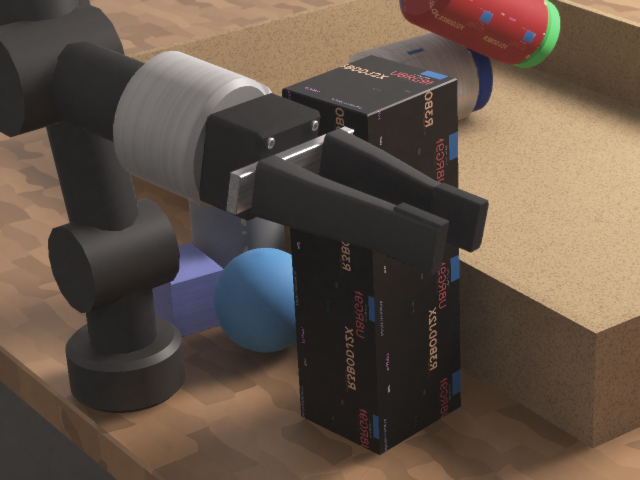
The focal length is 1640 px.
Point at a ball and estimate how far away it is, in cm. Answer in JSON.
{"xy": [257, 300], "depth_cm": 102.1}
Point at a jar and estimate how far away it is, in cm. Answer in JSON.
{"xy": [491, 26], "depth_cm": 130.6}
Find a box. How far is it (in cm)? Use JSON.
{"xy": [368, 298], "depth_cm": 90.4}
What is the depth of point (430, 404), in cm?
96.5
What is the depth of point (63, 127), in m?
0.952
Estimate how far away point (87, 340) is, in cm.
101.3
